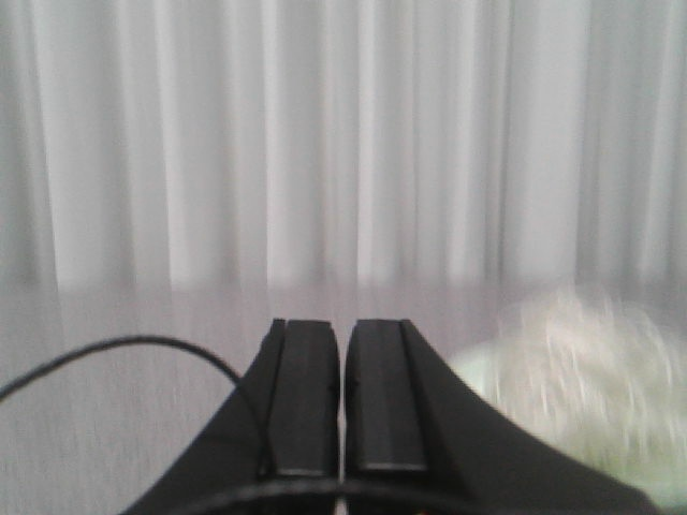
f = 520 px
From where this photo was taken, how far away is the spot at (499, 436), in m?
0.071 m

Give me the depth of the spot at (260, 426). Answer in m.
0.073 m

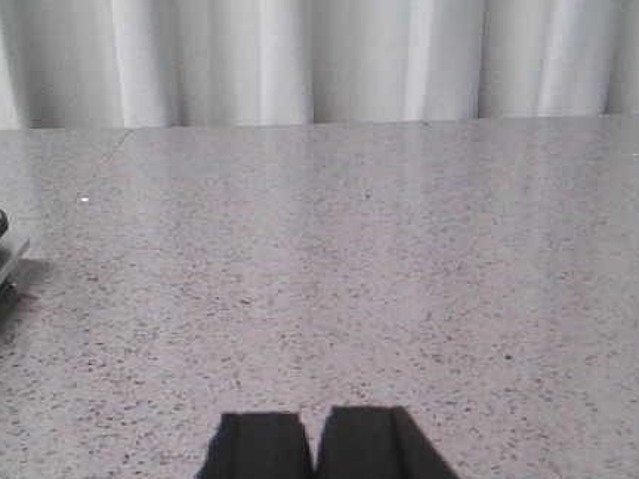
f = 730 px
From where this photo was taken, how far away is the spot at (147, 417), in m?
0.273 m

Give me the depth of the spot at (616, 408). Answer in m.
0.279 m

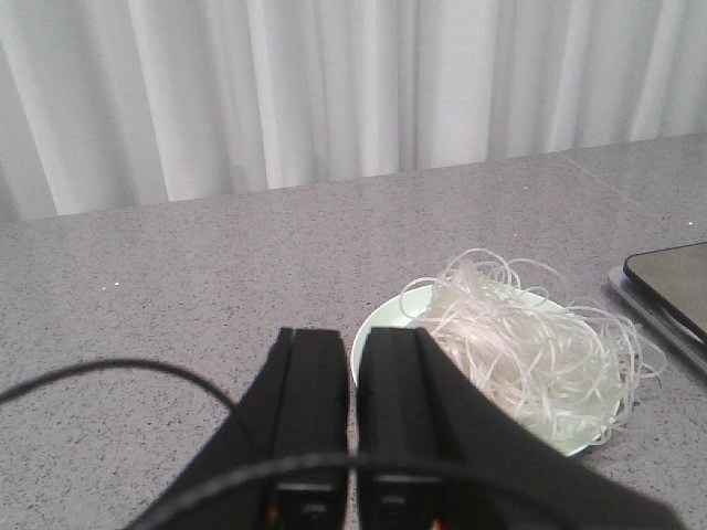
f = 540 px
From where this photo was taken, how far away is the spot at (473, 335), in m?
0.333 m

Give me the depth of the spot at (607, 173). Answer in m.
0.691 m

